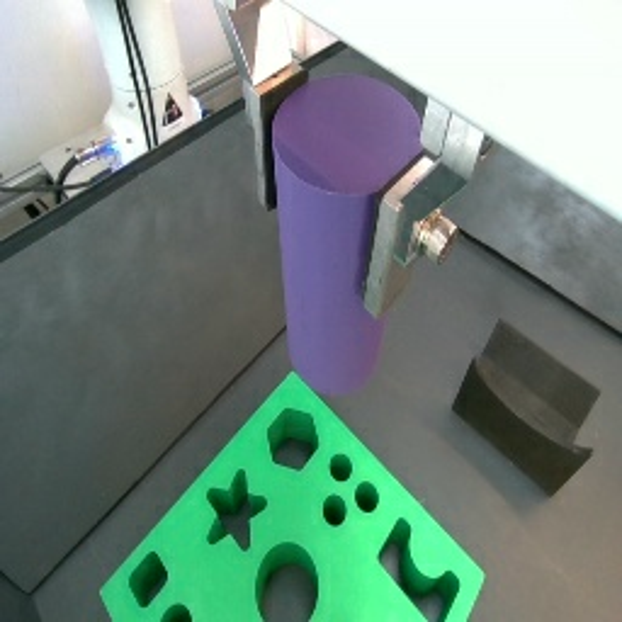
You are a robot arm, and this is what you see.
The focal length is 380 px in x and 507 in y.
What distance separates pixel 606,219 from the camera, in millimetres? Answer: 511 millimetres.
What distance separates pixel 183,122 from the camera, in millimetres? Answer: 597 millimetres.
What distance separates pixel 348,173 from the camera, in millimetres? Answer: 127 millimetres.
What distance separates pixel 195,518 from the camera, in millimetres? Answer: 341 millimetres.
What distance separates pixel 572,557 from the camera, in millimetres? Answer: 370 millimetres.
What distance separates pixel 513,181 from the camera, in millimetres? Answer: 566 millimetres.
